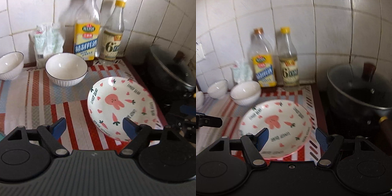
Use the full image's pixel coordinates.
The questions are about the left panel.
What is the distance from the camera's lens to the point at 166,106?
0.44 meters

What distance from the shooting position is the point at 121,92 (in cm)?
35.3

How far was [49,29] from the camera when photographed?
0.29 meters

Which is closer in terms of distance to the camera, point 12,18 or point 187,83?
point 12,18

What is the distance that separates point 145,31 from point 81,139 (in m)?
0.49

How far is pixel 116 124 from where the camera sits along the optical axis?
0.975ft

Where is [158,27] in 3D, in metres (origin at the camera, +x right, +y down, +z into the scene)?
(0.292, -0.327, 0.399)

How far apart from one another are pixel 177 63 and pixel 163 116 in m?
0.23

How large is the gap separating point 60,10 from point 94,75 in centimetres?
25.6

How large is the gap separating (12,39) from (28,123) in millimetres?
285

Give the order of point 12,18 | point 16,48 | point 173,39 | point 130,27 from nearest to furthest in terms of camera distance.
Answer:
point 12,18 → point 16,48 → point 130,27 → point 173,39

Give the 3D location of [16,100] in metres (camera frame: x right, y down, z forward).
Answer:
(-0.247, 0.010, 0.279)

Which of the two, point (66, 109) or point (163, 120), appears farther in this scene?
point (163, 120)

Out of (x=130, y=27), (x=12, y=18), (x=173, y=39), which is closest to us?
(x=12, y=18)

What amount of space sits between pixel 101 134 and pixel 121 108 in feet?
0.33

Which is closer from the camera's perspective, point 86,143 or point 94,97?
point 86,143

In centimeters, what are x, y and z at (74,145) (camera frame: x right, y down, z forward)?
(-5.5, 11.5, 25.2)

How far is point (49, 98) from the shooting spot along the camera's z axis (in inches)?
12.21

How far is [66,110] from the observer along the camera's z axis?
11.84 inches

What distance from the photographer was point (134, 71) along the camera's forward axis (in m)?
0.46

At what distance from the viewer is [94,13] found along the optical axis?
0.27m

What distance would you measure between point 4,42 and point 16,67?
0.13 meters

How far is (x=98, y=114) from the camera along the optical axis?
1.002 ft
